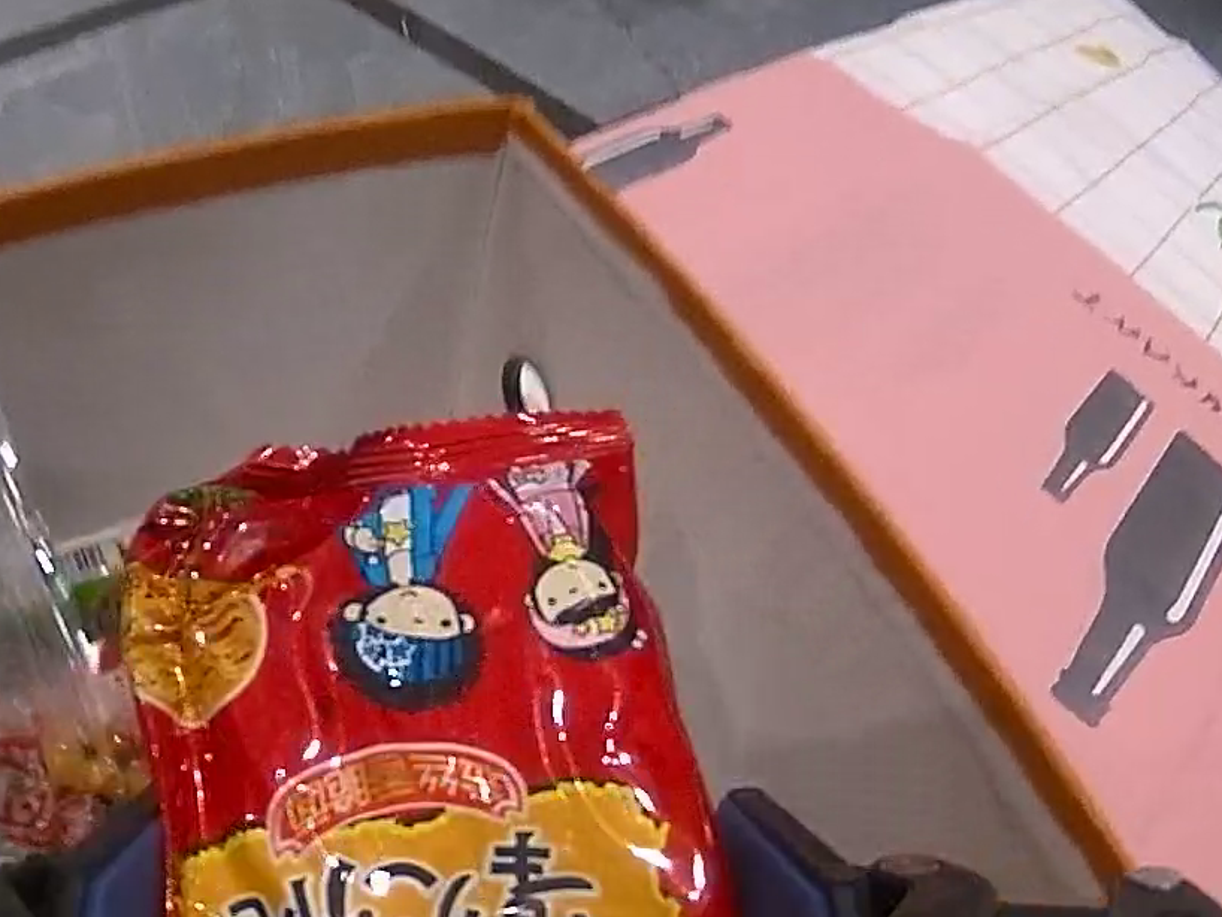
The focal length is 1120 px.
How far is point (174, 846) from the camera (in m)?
0.109
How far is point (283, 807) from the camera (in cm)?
11.1
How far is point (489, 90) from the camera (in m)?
1.176
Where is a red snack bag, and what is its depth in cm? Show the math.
Location: (401, 677)
Edge pixels: (160, 799), (694, 762)
Size in pixels = √((694 - 160)² + (799 - 762)²) = 535 px
True size ≈ 5.7 cm
Distance from the camera = focal length · true size / size in pixels = 1120 · 5.7 / 535 = 11.9 cm
